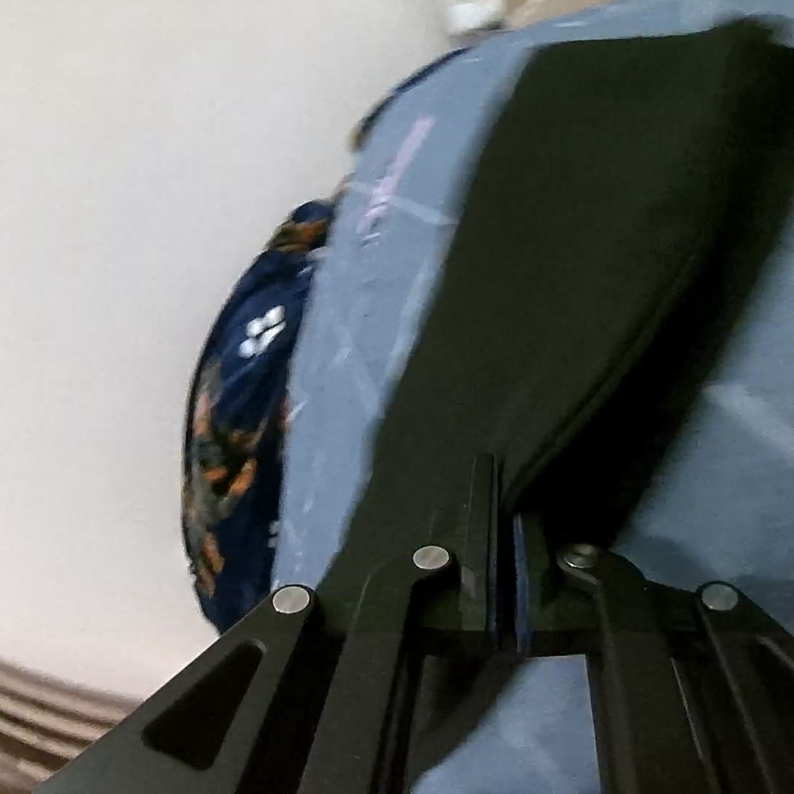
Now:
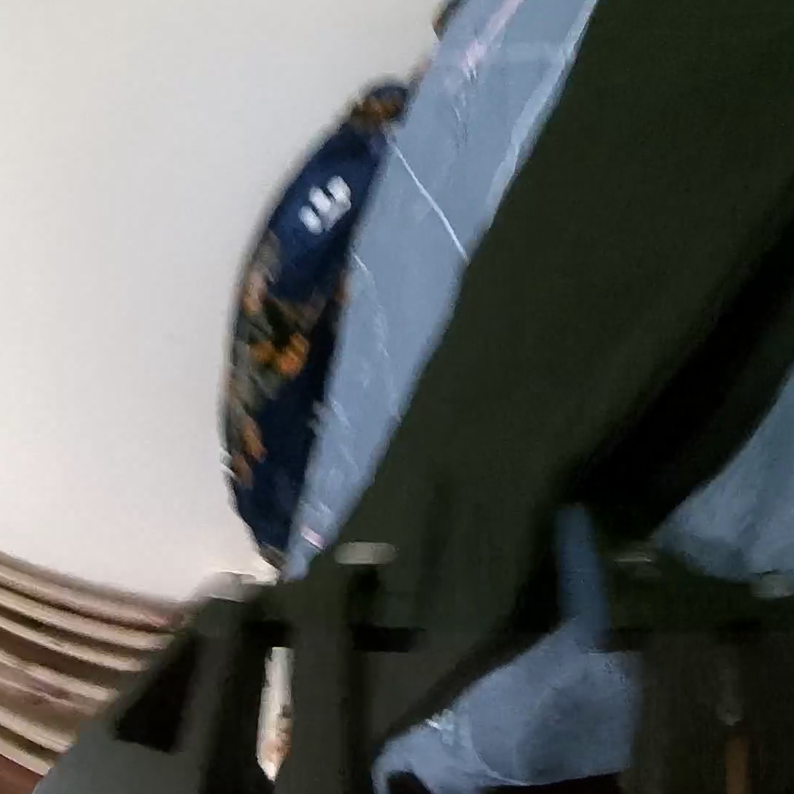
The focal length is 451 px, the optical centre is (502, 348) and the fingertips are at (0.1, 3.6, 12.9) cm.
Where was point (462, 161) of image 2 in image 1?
[376, 299]
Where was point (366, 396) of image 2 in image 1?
[312, 517]
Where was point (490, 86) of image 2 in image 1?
[398, 226]
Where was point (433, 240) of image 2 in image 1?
[359, 376]
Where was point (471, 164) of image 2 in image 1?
[384, 303]
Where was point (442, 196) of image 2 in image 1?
[362, 333]
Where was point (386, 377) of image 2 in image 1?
[328, 500]
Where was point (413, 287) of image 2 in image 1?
[346, 420]
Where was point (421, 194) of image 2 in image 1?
[345, 330]
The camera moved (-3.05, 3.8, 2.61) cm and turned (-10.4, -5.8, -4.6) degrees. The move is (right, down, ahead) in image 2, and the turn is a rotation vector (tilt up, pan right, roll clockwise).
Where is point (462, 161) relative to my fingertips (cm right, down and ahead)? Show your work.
In image 1: (376, 299)
Lens distortion: too large to triangulate
Estimated depth ≈ 26.9 cm
Right of the camera ≈ -2.6 cm
Down from the camera ≈ -11.9 cm
From the fingertips = (right, down, depth) − fingertips = (-2.6, -11.9, 26.9) − (0.1, 3.6, 12.9) = (-2.7, -15.5, 14.0) cm
Between the fingers? no
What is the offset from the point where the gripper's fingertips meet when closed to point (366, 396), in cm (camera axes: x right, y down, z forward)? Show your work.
In image 1: (312, 517)
Lens distortion: too large to triangulate
Estimated depth ≈ 36.5 cm
Right of the camera ≈ -11.5 cm
Down from the camera ≈ 4.0 cm
From the fingertips = (right, down, depth) − fingertips = (-11.5, 4.0, 36.5) − (0.1, 3.6, 12.9) = (-11.6, 0.4, 23.6) cm
Between the fingers? no
